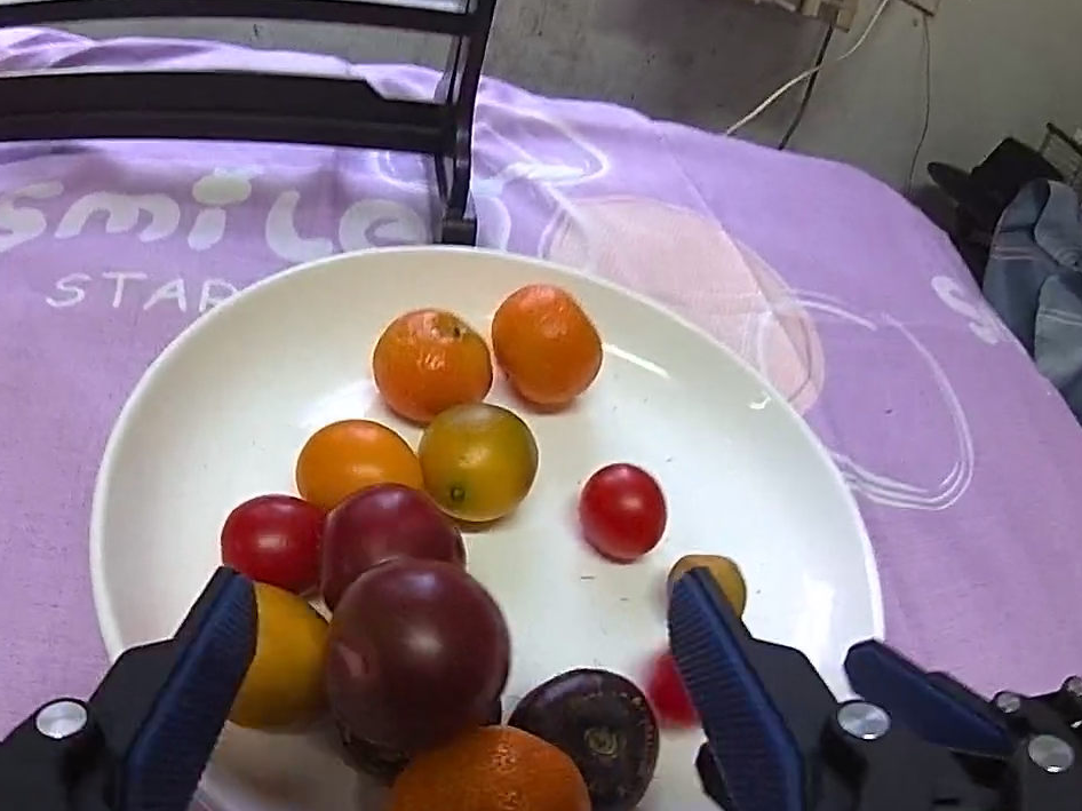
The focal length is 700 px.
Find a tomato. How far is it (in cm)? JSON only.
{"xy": [620, 503], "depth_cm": 21.8}
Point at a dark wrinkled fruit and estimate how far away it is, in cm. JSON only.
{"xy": [595, 715], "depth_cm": 16.5}
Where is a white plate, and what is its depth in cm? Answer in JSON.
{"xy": [220, 415], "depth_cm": 22.8}
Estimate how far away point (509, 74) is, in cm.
94.9
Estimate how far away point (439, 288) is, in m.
0.28
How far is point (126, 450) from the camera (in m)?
0.19
